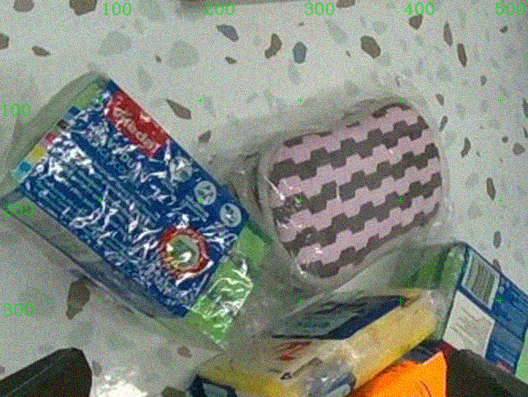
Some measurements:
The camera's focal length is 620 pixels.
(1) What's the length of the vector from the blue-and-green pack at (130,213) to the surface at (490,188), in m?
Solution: The real-world distance between the blue-and-green pack at (130,213) and the surface at (490,188) is approximately 0.377 m.
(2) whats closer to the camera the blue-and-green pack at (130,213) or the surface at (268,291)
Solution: Weighing the blue-and-green pack at (130,213) against the surface at (268,291) for camera distance, the nearer is the blue-and-green pack at (130,213).
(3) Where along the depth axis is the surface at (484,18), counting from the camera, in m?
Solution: The range from the camera to the surface at (484,18) is 0.565 m.
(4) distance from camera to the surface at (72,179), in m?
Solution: The distance from the camera to the surface at (72,179) comes out to 0.259 m.
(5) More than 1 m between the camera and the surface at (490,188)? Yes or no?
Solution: No.
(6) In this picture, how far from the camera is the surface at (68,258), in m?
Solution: In camera coordinates, the surface at (68,258) has a depth of 0.292 m.
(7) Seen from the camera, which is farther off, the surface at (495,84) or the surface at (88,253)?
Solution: As for the surface at (495,84) and the surface at (88,253), the farther away is the surface at (495,84).
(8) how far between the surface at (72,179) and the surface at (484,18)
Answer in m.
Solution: The surface at (484,18) lies at a distance from the surface at (72,179) of about 0.442 m.
